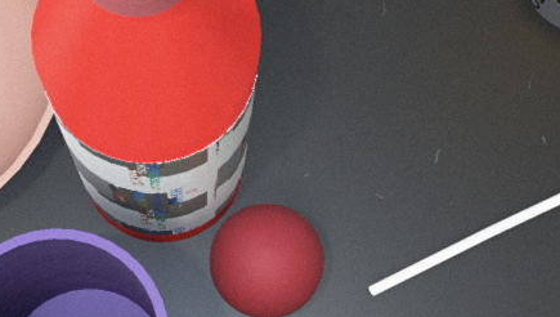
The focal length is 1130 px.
**Question:** From the camera, how far is the ball located at (267, 260)? I need it in centimeters. A rough figure will do.
**Answer:** 40

**Question:** From the camera, how far is the bottle located at (148, 61)? I need it in centimeters. A rough figure will do.
**Answer:** 28

**Question:** From the camera, how far is point (133, 147)? I need it in centimeters. A rough figure will do.
**Answer:** 31

**Question:** From the camera, how far is point (359, 307)? I need it in centimeters. A rough figure will do.
**Answer:** 44

**Question:** From the camera, how far is point (325, 179)? I need it in centimeters. A rough figure will do.
**Answer:** 45

